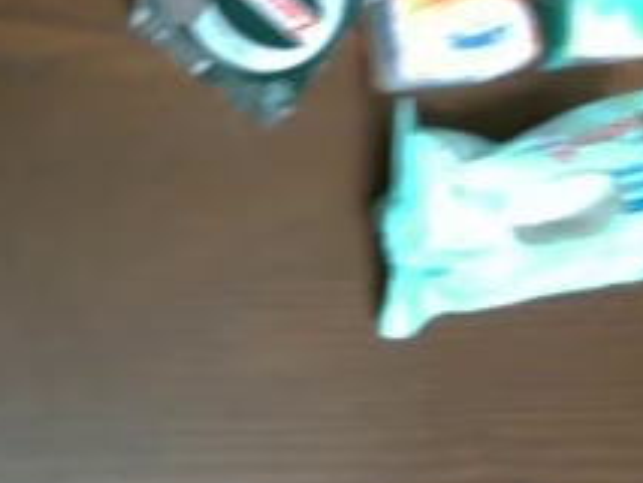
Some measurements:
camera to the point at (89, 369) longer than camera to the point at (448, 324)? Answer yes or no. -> no
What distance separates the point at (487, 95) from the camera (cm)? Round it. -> 39 cm
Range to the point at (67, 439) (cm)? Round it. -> 33 cm
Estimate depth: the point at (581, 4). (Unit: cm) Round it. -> 37 cm
